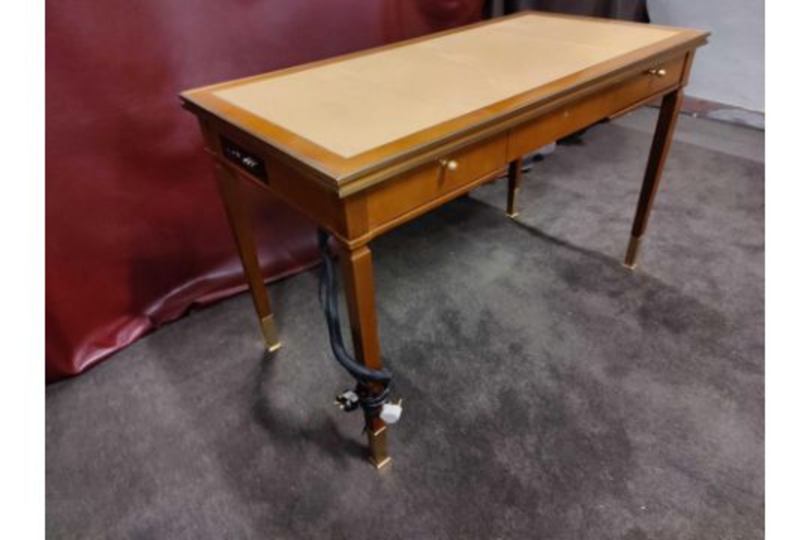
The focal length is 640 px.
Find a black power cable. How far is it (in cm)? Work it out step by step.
Location: (337, 341)
Edges: (317, 230), (376, 415)
Apparent size = sqrt((376 - 317)**2 + (415 - 230)**2) = 194 px
True size ~ 51.5 cm
Depth = focal length * true size / apparent size = 640 * 51.5 / 194 = 169.9 cm
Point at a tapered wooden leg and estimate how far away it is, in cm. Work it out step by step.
Location: (364, 333)
Edges: (355, 249), (380, 467)
Apparent size = sqrt((380 - 355)**2 + (467 - 249)**2) = 219 px
True size ~ 53.3 cm
Depth = focal length * true size / apparent size = 640 * 53.3 / 219 = 155.8 cm
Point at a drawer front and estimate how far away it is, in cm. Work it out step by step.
Location: (594, 108)
Edges: (509, 147), (684, 64)
Apparent size = sqrt((684 - 509)**2 + (147 - 64)**2) = 194 px
True size ~ 56.7 cm
Depth = focal length * true size / apparent size = 640 * 56.7 / 194 = 187.1 cm
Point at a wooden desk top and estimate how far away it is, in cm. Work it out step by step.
Location: (428, 89)
Edges: (190, 105), (704, 32)
Apparent size = sqrt((704 - 190)**2 + (105 - 32)**2) = 519 px
True size ~ 138.4 cm
Depth = focal length * true size / apparent size = 640 * 138.4 / 519 = 170.7 cm
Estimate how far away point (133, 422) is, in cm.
204.6
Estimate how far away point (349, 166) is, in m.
1.326
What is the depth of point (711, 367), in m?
2.124
